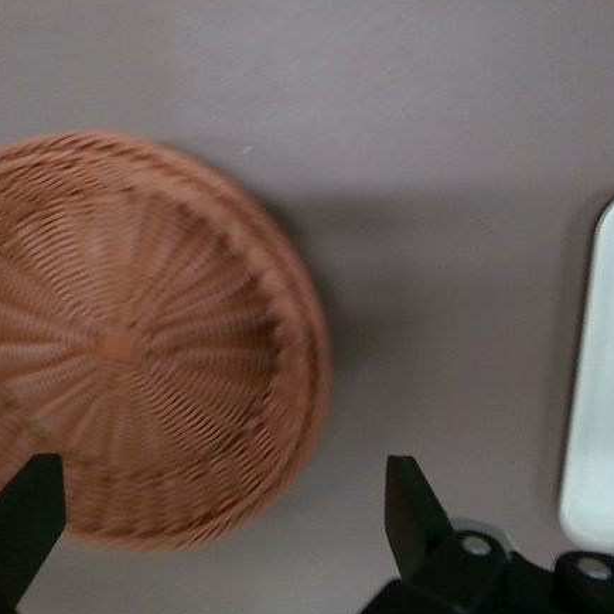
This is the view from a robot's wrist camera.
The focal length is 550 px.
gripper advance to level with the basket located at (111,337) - 23.4cm.
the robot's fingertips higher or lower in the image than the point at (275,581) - Higher.
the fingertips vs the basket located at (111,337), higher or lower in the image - Lower.
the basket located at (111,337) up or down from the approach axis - Down.
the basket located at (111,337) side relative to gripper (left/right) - Left.
